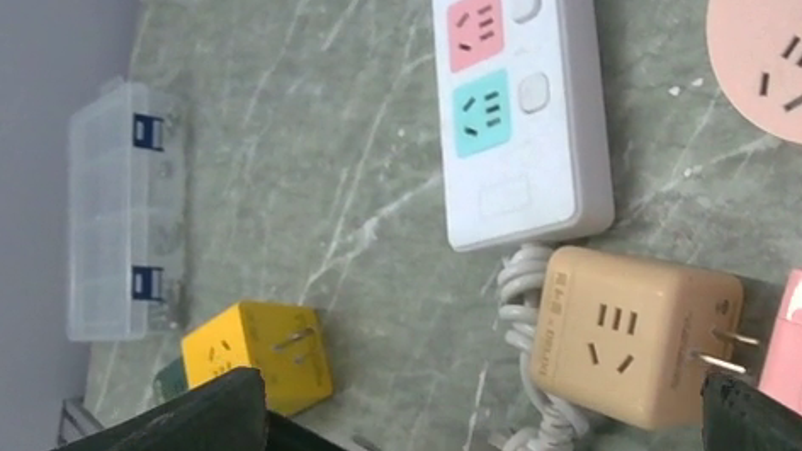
**Question:** In this photo, is the gripper on the right or the left side of the beige adapter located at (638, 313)?
**Answer:** left

**Question:** To put the beige adapter at the white power strip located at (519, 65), which way in the frame must it move? Answer with up or down.
**Answer:** up

